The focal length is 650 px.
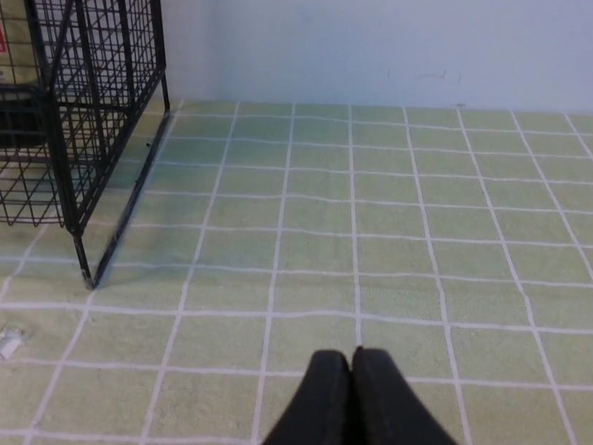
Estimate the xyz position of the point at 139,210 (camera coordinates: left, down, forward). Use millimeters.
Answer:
(105, -8, 446)

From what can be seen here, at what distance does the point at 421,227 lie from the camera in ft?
1.445

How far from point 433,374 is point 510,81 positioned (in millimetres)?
348

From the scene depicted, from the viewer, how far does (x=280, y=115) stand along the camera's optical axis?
1.900ft

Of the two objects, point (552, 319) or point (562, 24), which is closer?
point (552, 319)

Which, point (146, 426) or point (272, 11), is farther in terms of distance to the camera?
point (272, 11)

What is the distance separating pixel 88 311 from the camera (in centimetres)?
36.2

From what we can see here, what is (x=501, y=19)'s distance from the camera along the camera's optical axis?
549 millimetres

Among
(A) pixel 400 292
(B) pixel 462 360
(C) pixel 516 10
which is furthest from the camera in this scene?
(C) pixel 516 10

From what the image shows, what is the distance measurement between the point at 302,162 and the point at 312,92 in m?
0.109

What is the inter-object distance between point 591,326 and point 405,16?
0.306m

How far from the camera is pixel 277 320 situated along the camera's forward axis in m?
0.360

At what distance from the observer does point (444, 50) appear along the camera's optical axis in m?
0.566

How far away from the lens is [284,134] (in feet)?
1.796

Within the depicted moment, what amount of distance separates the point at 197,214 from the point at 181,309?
9.6 centimetres

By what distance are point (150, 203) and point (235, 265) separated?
0.303 feet

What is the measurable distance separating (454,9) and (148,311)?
36.0 cm

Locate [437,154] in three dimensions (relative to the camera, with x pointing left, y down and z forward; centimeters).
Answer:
(-11.4, -5.5, 52.8)

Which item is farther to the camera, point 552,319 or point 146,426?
point 552,319

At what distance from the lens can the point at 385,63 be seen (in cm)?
57.5

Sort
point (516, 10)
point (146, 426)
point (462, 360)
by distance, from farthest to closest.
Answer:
point (516, 10), point (462, 360), point (146, 426)

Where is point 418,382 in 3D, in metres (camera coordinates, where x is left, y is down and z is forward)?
(-0.062, 0.081, 0.326)

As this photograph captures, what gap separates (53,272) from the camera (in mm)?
389
